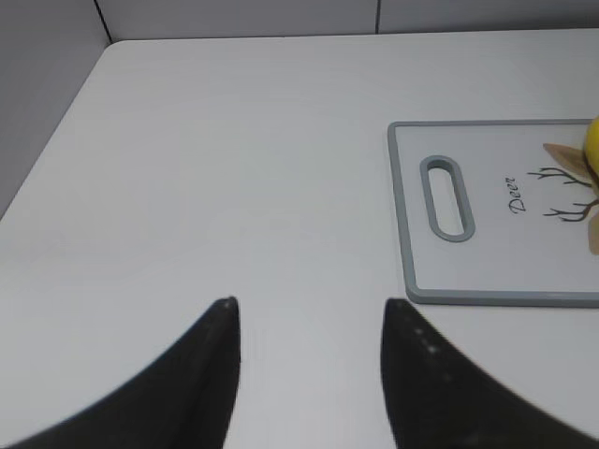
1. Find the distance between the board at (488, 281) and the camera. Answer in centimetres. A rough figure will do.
39 centimetres
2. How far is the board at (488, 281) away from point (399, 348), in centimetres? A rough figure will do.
32 centimetres
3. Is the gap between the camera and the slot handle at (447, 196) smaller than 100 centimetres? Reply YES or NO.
YES
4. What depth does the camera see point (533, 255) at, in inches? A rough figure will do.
16 inches
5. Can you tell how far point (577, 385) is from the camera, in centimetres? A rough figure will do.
33 centimetres
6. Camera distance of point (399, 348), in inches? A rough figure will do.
4 inches
